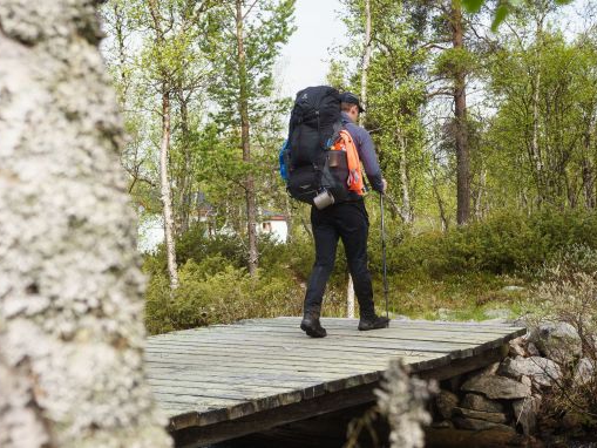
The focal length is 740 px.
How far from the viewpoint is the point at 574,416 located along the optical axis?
7418 mm

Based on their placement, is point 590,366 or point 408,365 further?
point 590,366

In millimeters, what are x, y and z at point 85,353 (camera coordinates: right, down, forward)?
(-337, 205, 1157)

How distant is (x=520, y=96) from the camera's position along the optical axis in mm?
23991

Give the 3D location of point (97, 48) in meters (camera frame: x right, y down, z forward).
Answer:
(-0.36, -0.31, 1.31)

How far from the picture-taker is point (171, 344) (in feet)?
24.4

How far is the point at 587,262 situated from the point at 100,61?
16.3m

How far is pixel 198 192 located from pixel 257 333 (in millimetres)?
32950

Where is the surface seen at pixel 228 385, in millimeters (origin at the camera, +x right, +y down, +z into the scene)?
(-484, 1108, 5068)

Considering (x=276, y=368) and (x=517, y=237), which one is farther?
(x=517, y=237)

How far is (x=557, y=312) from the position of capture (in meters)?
8.67

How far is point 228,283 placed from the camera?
43.3 feet

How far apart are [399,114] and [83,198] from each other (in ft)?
79.1

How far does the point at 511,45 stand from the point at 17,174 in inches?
1054

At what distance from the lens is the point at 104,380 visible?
116 cm

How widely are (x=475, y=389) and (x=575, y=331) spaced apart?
1.40 m

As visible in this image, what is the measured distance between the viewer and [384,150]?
81.0ft

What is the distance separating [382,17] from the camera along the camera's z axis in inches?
941

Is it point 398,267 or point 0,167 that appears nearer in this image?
point 0,167

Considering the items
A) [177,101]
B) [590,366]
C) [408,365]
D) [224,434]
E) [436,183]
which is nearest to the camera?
[224,434]

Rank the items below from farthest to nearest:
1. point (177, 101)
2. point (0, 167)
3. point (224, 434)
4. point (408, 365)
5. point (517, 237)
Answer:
1. point (177, 101)
2. point (517, 237)
3. point (408, 365)
4. point (224, 434)
5. point (0, 167)

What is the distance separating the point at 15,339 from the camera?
1.11m

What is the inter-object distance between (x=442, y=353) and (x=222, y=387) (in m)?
2.11
